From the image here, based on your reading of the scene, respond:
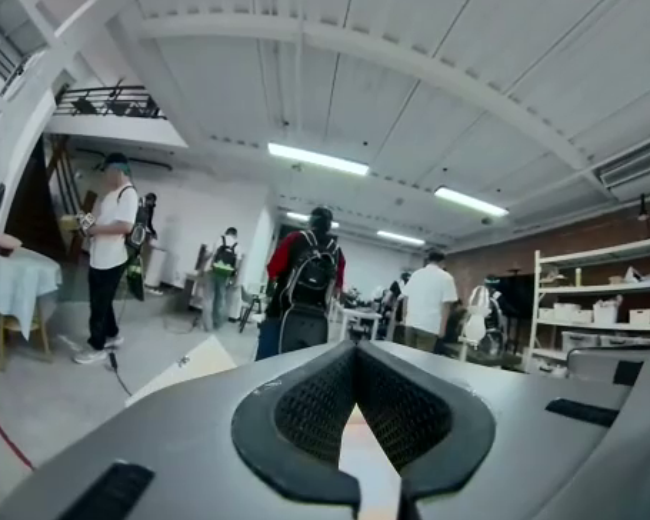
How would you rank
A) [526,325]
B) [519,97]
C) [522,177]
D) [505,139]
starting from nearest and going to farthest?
[519,97]
[505,139]
[522,177]
[526,325]

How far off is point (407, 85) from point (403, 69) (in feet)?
1.187

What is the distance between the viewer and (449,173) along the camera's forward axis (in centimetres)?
257.9

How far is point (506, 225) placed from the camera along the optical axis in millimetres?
3433

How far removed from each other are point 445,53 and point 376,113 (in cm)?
94.6

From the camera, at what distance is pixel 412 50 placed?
1.119 meters

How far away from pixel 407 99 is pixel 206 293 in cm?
372.3

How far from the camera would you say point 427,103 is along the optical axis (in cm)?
160.4

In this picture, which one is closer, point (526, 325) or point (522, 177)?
point (522, 177)

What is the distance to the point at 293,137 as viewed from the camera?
267.3cm

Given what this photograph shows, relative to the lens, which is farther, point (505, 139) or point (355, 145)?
point (355, 145)

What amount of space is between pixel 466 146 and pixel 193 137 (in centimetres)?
380.3

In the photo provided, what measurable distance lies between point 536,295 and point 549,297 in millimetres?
281

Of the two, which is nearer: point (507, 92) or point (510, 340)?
point (507, 92)

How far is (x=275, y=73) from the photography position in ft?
5.437

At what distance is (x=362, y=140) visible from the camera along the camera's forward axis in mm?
2422

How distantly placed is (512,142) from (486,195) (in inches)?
51.17

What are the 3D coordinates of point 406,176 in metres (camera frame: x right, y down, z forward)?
(1.223, -1.262, 2.968)

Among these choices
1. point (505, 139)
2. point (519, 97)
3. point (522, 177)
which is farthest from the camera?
point (522, 177)

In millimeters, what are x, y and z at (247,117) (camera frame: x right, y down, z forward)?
(-1042, -1797, 2397)

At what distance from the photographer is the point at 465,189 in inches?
111.53

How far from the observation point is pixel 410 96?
1584 millimetres

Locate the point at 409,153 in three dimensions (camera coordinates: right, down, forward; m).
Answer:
(1.068, -1.364, 2.435)
